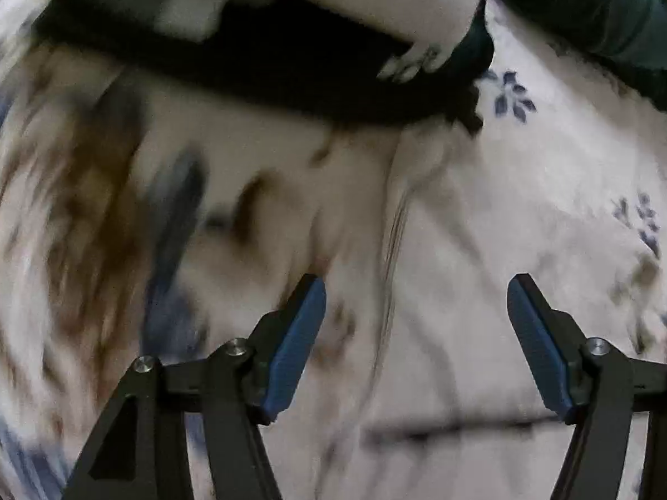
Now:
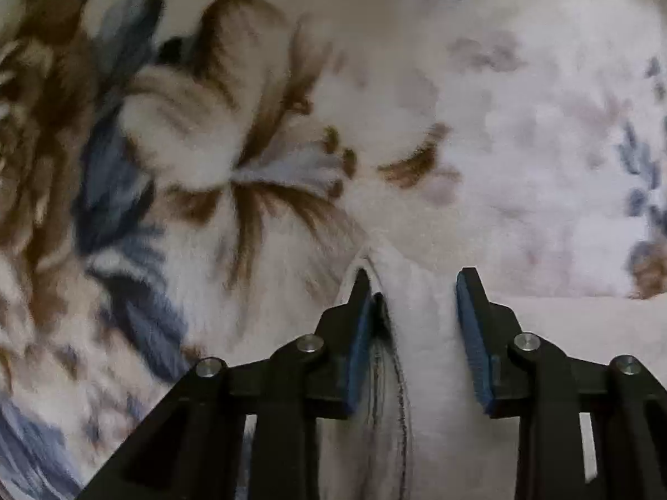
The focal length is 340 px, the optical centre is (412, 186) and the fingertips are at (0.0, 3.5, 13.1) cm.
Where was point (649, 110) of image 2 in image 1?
[617, 246]
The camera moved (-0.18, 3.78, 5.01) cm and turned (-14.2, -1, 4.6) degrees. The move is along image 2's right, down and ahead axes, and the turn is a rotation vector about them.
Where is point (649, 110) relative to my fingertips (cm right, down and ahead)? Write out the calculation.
Match in image 1: (617, 246)
Lens distortion: too large to triangulate
Depth ≈ 21.3 cm
Right of the camera ≈ 18.4 cm
Down from the camera ≈ -6.0 cm
Offset = (right, down, depth) - fingertips = (18.4, -6.0, 21.3) - (0.0, 3.5, 13.1) = (18.4, -9.5, 8.2) cm
Between the fingers? no
